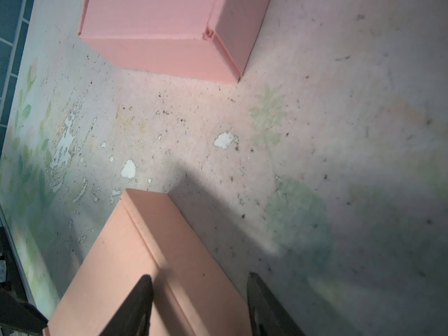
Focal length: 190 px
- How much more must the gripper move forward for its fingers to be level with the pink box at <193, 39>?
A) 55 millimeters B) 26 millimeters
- A) 55 millimeters
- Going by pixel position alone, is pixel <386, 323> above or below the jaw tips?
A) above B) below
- B) below
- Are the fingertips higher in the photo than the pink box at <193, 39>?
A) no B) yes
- A) no
